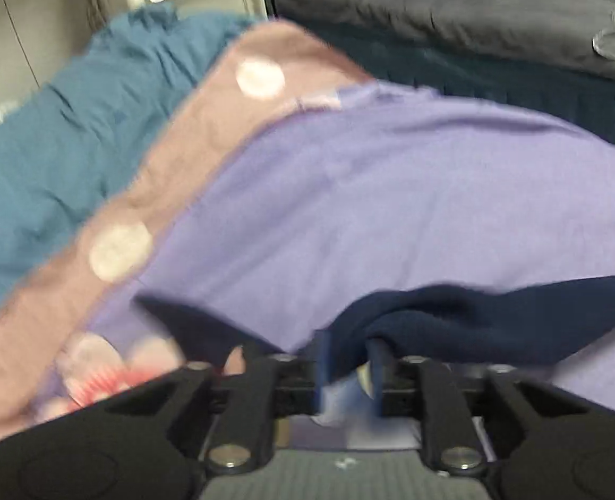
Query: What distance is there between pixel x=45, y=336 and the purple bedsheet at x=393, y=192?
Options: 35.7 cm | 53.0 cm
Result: 35.7 cm
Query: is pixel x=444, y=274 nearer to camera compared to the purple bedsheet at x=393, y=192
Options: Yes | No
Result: Yes
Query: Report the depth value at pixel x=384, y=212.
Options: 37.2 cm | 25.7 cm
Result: 37.2 cm
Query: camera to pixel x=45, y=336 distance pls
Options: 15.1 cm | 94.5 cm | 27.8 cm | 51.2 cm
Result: 27.8 cm
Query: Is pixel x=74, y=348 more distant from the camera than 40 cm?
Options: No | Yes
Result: No
